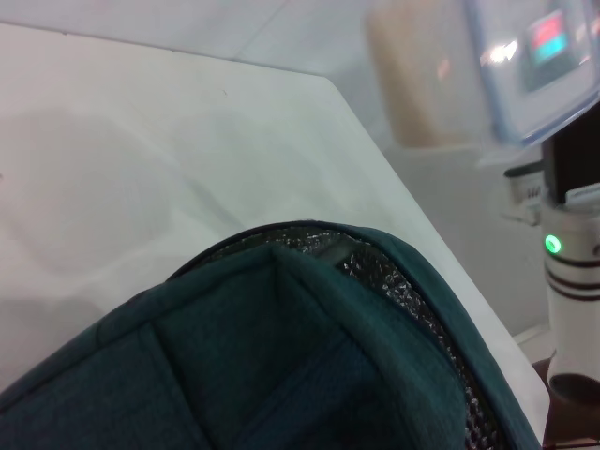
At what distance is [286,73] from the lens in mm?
753

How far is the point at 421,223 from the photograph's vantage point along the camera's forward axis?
2.692ft

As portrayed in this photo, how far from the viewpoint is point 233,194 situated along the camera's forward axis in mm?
510

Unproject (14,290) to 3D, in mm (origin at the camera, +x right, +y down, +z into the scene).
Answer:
(-148, 33, 305)

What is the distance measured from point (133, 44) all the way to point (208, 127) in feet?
0.321

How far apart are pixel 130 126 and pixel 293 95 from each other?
0.320m

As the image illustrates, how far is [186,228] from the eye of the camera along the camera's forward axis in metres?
0.436

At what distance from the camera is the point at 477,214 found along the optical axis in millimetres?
1450

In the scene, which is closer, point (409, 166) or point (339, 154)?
point (339, 154)

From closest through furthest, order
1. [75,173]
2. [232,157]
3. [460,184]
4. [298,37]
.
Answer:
[75,173]
[232,157]
[298,37]
[460,184]

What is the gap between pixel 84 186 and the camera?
0.383m

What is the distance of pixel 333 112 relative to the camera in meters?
0.804

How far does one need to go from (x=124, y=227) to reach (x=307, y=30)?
40.4cm

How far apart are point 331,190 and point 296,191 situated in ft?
0.243

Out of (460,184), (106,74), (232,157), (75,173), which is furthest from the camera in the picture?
(460,184)

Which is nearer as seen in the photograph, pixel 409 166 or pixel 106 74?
pixel 106 74

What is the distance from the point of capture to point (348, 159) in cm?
75.4

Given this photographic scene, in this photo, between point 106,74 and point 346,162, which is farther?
point 346,162

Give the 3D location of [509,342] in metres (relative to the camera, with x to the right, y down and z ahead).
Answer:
(0.306, 0.164, 0.819)

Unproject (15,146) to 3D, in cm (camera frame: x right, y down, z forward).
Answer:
(-17.3, -5.0, 35.8)

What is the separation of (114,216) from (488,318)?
1.951 feet

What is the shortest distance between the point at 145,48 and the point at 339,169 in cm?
28.3

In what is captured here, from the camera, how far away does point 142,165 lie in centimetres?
43.9
